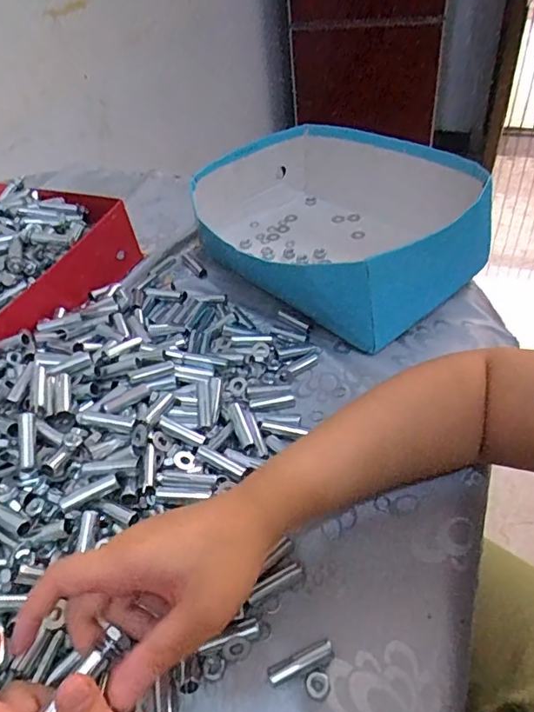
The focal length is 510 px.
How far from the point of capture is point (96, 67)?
4.069 ft

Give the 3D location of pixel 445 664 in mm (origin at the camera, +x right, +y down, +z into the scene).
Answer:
(104, 179, 295)

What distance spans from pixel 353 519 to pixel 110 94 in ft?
4.338

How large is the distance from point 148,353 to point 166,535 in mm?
199

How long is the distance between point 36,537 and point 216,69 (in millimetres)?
1093

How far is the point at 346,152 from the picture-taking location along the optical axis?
0.638m

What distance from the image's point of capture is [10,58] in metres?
0.964

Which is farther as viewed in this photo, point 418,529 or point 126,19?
point 126,19

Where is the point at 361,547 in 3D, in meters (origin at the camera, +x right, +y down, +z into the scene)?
(0.064, 0.131, 0.347)

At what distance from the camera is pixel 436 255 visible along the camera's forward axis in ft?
1.459

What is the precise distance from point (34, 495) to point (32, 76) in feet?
3.199

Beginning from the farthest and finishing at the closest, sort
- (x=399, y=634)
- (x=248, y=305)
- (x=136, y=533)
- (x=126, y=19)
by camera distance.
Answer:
(x=126, y=19) > (x=248, y=305) > (x=399, y=634) > (x=136, y=533)

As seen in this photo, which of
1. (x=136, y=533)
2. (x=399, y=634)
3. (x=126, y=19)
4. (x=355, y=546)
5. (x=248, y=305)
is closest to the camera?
(x=136, y=533)

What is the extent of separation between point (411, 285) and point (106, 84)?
46.81 inches

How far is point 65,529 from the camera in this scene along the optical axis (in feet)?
1.088

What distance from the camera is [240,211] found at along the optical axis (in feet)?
2.109

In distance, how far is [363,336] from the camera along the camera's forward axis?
0.468m

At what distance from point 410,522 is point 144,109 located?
1.320 meters

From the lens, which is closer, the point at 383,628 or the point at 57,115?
the point at 383,628

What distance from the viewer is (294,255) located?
59.5 cm

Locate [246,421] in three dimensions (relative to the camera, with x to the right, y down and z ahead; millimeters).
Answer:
(-17, 53, 411)

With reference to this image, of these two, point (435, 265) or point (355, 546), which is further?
point (435, 265)

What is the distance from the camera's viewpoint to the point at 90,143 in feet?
3.842
